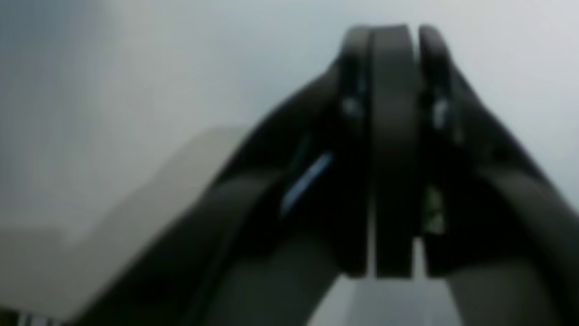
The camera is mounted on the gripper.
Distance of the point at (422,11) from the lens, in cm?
Approximately 19.8 cm.
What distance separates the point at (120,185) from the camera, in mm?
I'd say 218 mm.
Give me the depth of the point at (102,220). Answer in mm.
It's roughly 219 mm from the lens.
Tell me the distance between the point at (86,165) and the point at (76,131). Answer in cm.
~1.2 cm
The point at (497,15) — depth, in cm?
19.4 cm, roughly.
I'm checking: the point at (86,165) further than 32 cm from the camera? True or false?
False.
